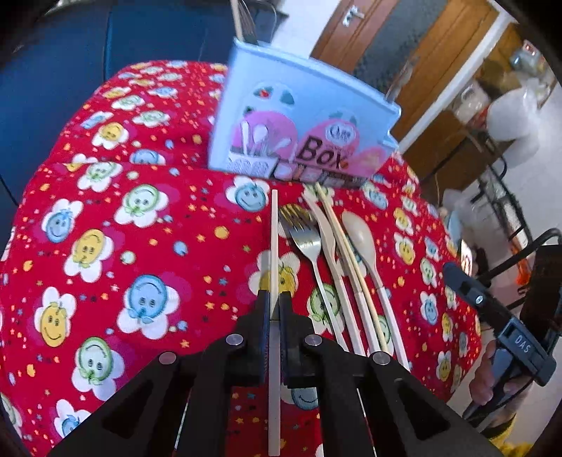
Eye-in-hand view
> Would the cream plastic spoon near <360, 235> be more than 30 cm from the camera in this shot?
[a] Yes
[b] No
[b] No
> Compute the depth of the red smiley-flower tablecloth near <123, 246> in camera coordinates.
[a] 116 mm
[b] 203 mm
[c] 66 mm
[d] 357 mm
[a] 116 mm
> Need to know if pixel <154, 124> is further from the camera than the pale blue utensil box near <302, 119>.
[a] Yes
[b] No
[a] Yes
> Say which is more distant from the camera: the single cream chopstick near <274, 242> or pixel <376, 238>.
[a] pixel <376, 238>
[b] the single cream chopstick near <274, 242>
[a] pixel <376, 238>
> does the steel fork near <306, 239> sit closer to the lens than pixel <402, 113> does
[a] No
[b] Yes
[b] Yes
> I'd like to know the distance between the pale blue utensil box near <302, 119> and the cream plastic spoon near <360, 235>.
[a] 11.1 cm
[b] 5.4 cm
[a] 11.1 cm
